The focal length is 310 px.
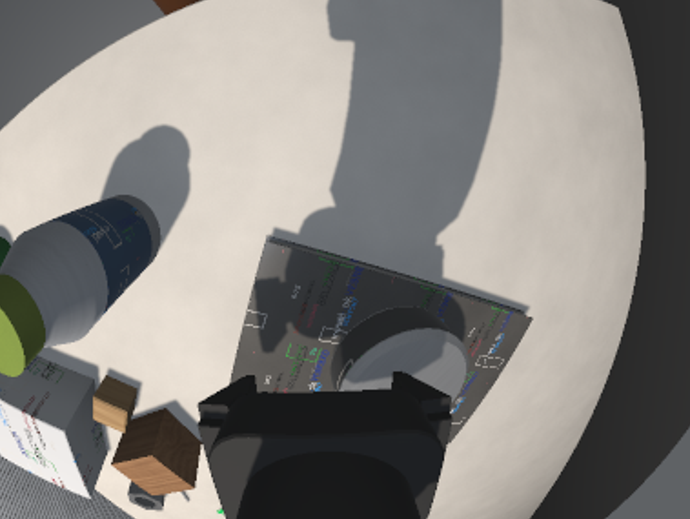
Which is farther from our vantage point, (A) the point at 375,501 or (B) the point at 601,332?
(B) the point at 601,332

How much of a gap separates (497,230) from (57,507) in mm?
867

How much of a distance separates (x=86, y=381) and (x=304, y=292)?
7.39 inches

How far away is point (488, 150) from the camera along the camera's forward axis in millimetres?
181

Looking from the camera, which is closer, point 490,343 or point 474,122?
point 474,122

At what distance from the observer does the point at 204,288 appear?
6.72 inches

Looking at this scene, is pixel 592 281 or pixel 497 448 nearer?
pixel 592 281

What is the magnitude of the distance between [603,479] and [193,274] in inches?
29.03

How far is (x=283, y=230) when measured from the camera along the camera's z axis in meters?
0.170

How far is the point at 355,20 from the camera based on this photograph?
13.9 centimetres

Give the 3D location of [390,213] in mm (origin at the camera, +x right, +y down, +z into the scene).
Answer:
(27, -27, 181)

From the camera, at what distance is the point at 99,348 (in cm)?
16.5

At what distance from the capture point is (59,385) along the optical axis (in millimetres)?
144

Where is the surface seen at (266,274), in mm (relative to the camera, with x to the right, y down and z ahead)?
(-42, 8, 162)

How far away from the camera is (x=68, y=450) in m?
0.122

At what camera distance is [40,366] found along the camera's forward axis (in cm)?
14.6

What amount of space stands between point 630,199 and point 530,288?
181 millimetres
